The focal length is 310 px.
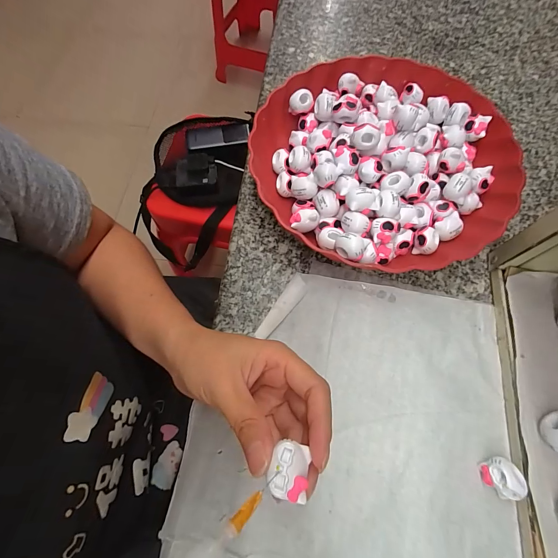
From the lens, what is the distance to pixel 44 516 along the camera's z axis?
0.179m

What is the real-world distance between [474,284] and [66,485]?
0.340 metres

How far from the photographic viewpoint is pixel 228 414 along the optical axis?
173 millimetres

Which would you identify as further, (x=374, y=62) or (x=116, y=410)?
(x=374, y=62)

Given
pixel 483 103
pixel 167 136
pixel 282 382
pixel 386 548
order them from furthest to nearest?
pixel 167 136 > pixel 483 103 > pixel 386 548 > pixel 282 382

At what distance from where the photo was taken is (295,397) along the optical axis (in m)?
0.193

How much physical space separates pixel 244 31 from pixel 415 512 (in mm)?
2206

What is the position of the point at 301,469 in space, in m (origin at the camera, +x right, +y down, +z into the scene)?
(0.011, 0.094, 0.154)

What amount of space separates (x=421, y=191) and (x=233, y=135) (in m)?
0.470

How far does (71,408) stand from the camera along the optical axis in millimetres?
198

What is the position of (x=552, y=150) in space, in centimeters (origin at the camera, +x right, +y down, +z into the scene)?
(30.3, -14.3, 33.1)

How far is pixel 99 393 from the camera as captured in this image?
0.216 m

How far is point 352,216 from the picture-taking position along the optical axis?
0.258 m

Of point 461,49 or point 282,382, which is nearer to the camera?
point 282,382

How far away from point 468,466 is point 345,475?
0.091 metres

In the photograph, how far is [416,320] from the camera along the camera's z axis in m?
0.263

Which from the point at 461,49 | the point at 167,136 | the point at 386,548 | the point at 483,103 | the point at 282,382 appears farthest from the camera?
the point at 167,136

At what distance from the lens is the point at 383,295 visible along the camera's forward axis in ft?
0.883

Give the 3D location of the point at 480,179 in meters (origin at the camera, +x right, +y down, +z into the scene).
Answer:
(0.185, -0.092, 0.276)

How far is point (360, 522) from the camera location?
21.8cm

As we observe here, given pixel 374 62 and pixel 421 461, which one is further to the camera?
pixel 374 62

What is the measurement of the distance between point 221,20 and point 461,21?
1.367m

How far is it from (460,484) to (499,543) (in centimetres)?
3.9
